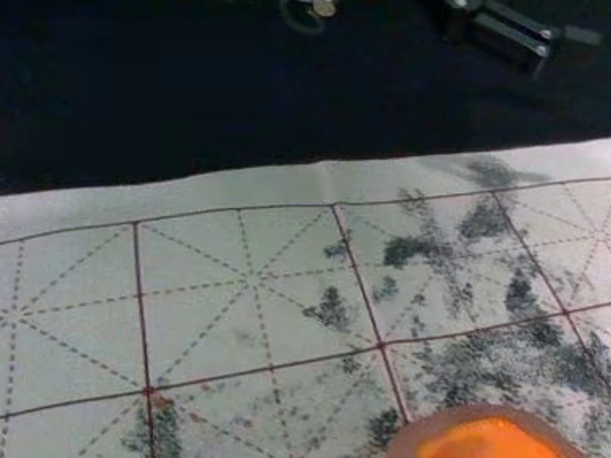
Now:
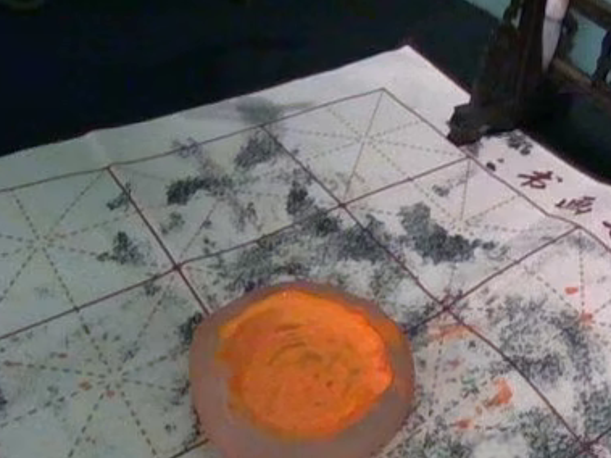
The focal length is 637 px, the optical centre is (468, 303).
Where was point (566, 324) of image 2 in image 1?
out of view
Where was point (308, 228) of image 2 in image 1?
[525, 332]
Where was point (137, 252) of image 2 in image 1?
[344, 315]
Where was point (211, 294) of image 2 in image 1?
[412, 390]
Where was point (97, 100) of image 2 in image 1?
[336, 126]
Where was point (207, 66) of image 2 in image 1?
[448, 111]
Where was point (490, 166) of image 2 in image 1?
out of view
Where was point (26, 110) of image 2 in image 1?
[269, 122]
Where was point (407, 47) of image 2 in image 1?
out of view
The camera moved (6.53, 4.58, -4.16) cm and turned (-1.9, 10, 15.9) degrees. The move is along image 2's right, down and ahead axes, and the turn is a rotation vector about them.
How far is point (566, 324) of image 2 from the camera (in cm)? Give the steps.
Match in image 1: out of view, so can't triangulate
Depth by eye ≈ 32.0 cm
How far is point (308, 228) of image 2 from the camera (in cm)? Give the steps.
Match in image 1: (525, 332)
Lens distortion: small
With the camera's turn undone = (525, 332) rotated by (1.9, -10, -15.9) degrees = (418, 310)
Parallax in x = 418 - 308 = 110 px
Pixels from centre = 418 - 468 = -50 px
Depth = (focal length * move right - pixels from centre * move ahead) / parallax = (637 * 6.53 - (-50) * (-4.16)) / 110 = (4159.61 - 208) / 110 = 3951.61 / 110 = 35.9 cm
